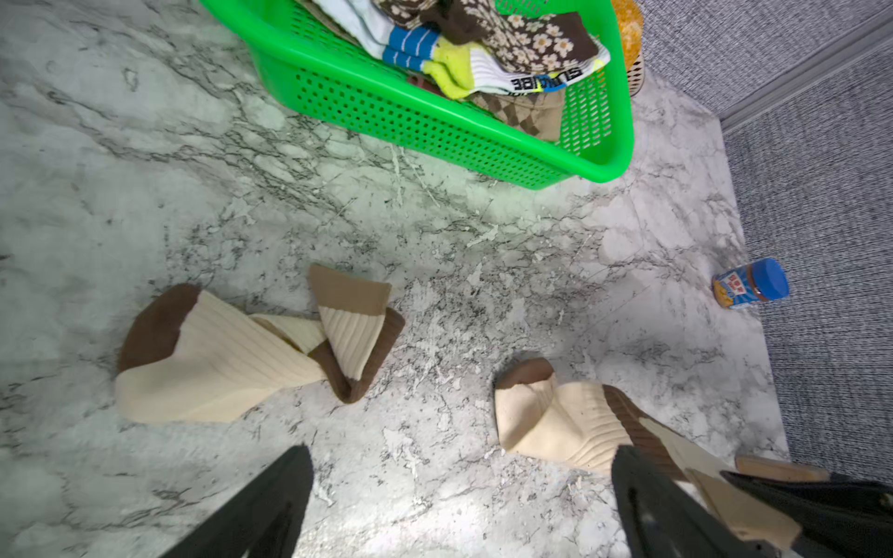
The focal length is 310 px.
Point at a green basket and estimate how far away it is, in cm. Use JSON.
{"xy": [293, 55], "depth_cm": 17.6}
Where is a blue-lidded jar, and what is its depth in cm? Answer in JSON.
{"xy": [751, 283], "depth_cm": 47.0}
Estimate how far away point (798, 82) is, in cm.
61.9
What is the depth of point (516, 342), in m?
0.318
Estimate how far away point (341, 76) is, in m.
0.189
